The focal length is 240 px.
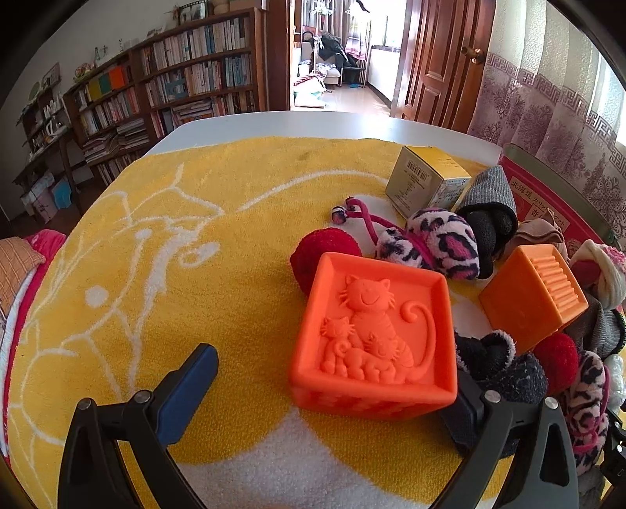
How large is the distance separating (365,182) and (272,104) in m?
1.520

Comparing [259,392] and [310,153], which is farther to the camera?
[310,153]

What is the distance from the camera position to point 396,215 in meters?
0.187

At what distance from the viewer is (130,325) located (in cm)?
12.0

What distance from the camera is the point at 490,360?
0.086 meters

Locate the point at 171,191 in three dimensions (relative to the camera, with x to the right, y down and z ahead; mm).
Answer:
(-154, -89, 210)

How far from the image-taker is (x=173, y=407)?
6.5 cm

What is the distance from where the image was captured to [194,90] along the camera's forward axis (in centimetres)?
99.7

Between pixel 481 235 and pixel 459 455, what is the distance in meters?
0.135

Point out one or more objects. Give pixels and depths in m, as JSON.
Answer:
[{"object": "dark fuzzy sock", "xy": [504, 367], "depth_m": 0.077}, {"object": "embossed cats", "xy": [375, 337], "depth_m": 0.073}]

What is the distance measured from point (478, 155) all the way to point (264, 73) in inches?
54.24

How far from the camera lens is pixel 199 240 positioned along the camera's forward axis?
0.544 feet

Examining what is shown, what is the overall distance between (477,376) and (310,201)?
17.5cm

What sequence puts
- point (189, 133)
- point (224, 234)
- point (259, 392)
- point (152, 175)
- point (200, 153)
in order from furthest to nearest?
point (189, 133) → point (200, 153) → point (152, 175) → point (224, 234) → point (259, 392)

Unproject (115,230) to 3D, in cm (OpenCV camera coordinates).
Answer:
(-20.2, -4.5, 17.5)

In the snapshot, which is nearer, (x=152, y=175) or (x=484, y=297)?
(x=484, y=297)

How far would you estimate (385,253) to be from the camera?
0.135 meters

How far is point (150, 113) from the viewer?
1.032m
